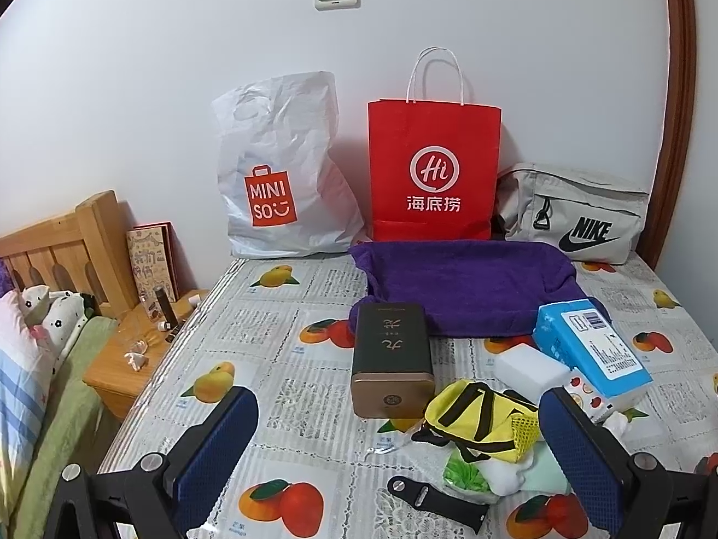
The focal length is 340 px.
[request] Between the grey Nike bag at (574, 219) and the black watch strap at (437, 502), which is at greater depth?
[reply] The grey Nike bag
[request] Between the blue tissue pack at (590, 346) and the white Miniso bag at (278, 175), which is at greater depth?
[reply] The white Miniso bag
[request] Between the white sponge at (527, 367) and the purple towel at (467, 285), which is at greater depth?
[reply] The purple towel
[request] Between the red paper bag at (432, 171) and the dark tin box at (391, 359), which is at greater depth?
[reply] The red paper bag
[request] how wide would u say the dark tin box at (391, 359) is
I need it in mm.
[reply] Around 77 millimetres
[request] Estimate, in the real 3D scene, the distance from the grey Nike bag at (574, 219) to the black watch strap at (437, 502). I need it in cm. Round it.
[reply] Around 55 centimetres
